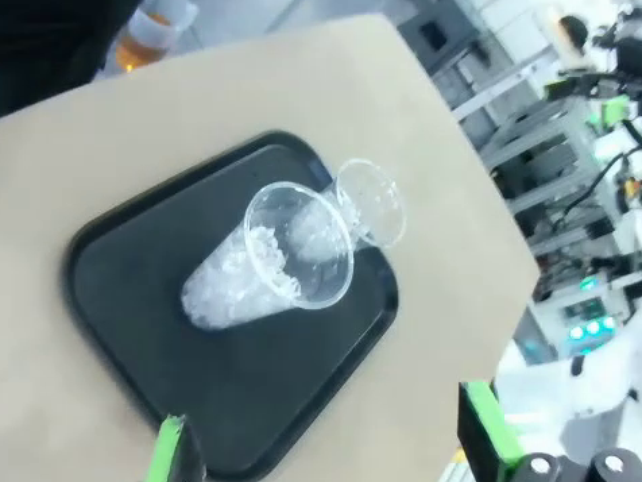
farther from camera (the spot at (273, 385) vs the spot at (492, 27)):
The spot at (492, 27)
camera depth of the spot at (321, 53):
68.0 centimeters
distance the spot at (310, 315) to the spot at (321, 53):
39.3 centimeters
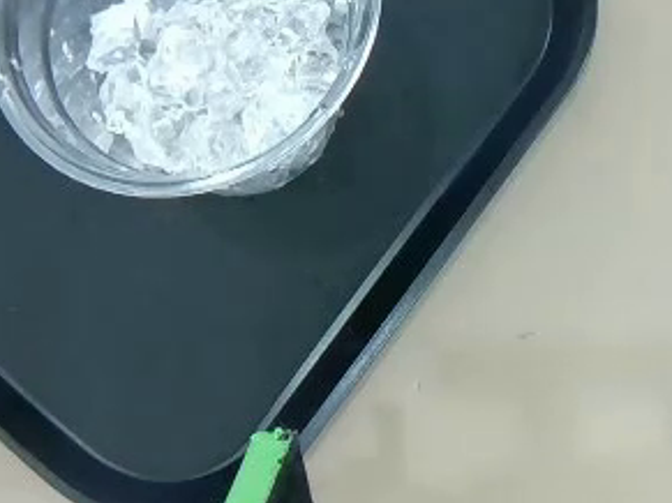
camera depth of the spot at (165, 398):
27.6 centimeters
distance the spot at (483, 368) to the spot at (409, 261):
4.1 centimeters
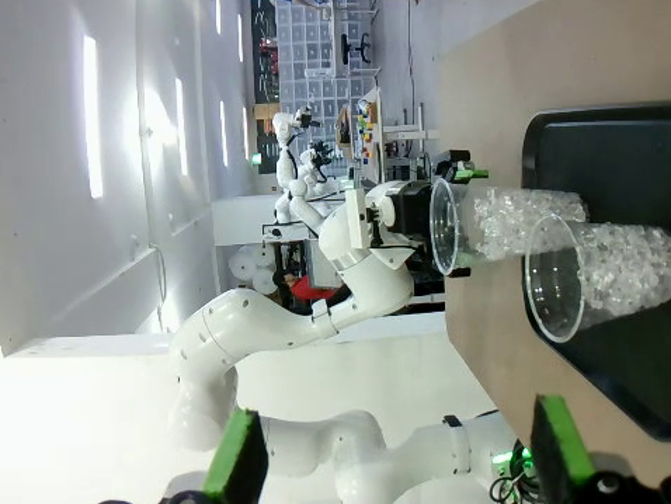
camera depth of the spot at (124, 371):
108.5 centimeters
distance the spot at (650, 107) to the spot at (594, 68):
15.5 centimeters
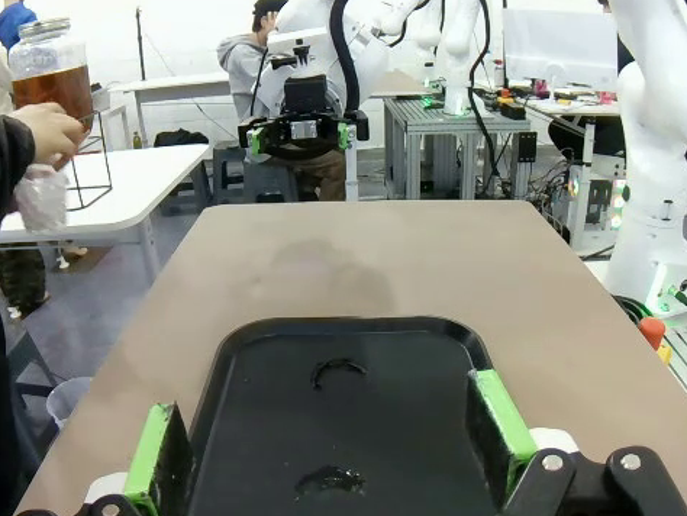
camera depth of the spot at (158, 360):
50.9 centimeters
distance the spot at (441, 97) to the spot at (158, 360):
248.9 centimeters
